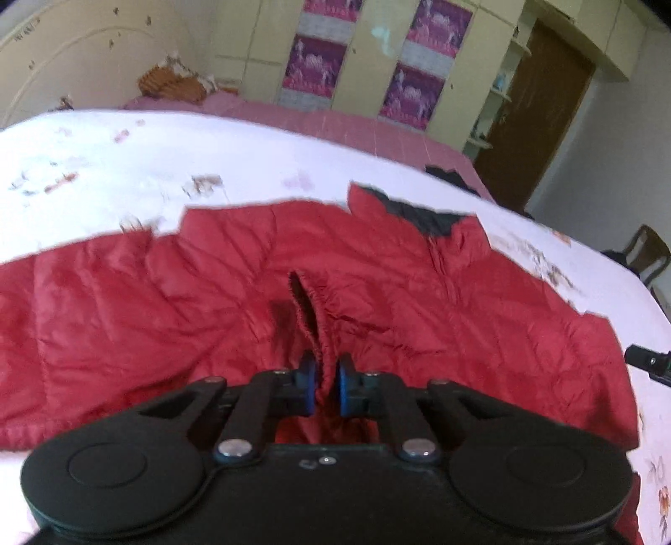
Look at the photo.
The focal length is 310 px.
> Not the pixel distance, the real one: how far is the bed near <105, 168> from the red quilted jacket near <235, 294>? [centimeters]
Approx. 25.0 centimeters.
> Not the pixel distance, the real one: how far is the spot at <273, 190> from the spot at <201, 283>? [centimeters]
Approx. 16.3 centimeters.
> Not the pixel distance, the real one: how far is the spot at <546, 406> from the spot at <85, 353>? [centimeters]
Approx. 31.4 centimeters.
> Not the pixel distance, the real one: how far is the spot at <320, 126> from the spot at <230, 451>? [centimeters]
Approx. 158.0 centimeters.
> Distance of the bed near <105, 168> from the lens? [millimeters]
Approx. 278 millimeters.
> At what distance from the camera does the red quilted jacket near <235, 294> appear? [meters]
Approx. 0.208 meters.
